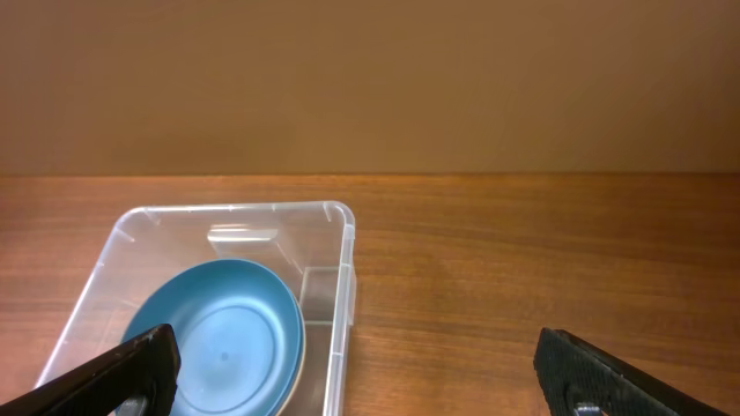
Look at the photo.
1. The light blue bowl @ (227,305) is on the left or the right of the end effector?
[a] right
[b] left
[b] left
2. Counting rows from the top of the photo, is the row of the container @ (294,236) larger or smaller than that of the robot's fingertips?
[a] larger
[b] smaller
[b] smaller
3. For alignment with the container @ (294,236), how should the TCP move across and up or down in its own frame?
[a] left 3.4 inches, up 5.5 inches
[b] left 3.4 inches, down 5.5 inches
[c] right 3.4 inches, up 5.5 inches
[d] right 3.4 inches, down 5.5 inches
[b] left 3.4 inches, down 5.5 inches
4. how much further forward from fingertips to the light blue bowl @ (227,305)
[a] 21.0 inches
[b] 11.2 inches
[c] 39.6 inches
[b] 11.2 inches
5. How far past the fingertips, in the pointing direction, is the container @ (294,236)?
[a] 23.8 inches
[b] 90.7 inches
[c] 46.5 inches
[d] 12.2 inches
[d] 12.2 inches
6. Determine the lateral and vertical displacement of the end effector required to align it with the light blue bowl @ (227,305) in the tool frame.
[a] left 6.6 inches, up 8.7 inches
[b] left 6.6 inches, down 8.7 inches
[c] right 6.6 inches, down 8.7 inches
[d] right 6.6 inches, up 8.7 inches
[b] left 6.6 inches, down 8.7 inches
